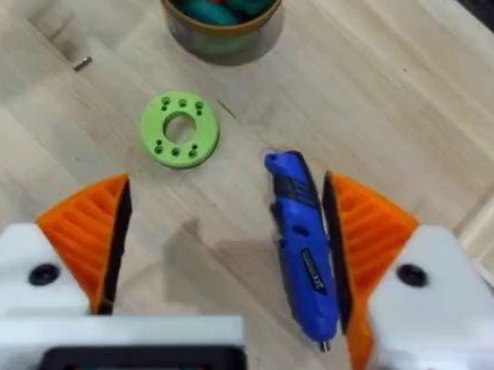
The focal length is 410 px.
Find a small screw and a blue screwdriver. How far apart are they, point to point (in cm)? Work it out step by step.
Small screw: pixel (83, 62), depth ≈ 49.5 cm
Blue screwdriver: pixel (305, 243), depth ≈ 43.1 cm
Gap in the image plane ≈ 32.4 cm
Depth gap = 49.5 - 43.1 = 6.4 cm
Total distance = √(gap in the image plane² + depth gap²) = √(32.4² + 6.4²) = 33.0 cm
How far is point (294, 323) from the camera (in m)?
0.462
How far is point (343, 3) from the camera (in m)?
0.526
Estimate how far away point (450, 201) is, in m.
0.493
